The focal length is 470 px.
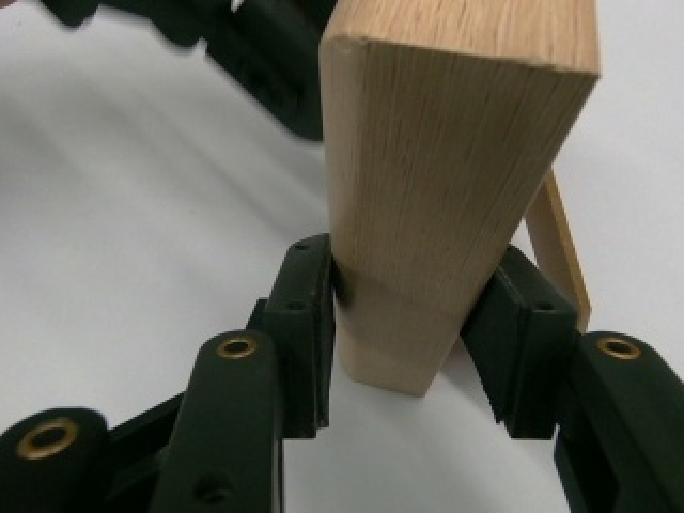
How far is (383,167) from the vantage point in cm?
6.6

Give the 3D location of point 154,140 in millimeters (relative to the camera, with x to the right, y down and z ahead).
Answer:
(-80, -50, 201)

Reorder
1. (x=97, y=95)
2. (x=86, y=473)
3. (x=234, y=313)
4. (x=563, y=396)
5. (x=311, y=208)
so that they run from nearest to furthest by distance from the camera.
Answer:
(x=86, y=473), (x=563, y=396), (x=234, y=313), (x=311, y=208), (x=97, y=95)

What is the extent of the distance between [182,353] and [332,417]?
0.054 meters

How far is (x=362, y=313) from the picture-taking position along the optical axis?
0.323ft

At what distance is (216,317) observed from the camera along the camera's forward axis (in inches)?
6.37

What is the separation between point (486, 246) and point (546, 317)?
0.014 meters

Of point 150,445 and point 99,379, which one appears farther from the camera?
point 99,379

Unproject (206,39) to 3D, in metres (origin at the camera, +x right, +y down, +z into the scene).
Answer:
(-0.033, -0.052, 0.113)

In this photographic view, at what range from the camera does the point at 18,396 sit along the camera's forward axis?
0.486 feet

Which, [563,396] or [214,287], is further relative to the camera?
[214,287]

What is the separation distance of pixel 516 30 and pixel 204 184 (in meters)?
0.157

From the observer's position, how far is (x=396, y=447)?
0.459 feet

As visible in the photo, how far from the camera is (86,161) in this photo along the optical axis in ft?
0.638

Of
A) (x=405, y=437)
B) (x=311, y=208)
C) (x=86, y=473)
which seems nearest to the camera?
(x=86, y=473)

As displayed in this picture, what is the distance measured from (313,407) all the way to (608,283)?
14.1 cm

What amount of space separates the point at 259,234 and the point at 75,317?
0.225ft

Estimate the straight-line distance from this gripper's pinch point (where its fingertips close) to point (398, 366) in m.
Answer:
0.024

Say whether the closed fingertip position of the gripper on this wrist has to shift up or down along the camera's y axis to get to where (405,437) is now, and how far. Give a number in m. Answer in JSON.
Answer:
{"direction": "down", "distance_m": 0.049}

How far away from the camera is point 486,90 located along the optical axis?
5.3cm

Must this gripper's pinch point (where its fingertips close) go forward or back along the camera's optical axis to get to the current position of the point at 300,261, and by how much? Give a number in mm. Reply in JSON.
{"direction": "back", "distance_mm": 21}

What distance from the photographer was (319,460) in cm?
13.8

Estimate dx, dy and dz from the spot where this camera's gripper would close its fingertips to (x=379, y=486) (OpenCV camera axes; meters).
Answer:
(-0.002, 0.061, 0.023)

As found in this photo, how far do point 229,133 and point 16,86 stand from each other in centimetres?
10.2

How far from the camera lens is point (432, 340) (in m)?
0.102

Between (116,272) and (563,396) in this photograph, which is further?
(116,272)

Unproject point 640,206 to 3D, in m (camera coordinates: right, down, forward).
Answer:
(0.123, -0.021, 0.187)
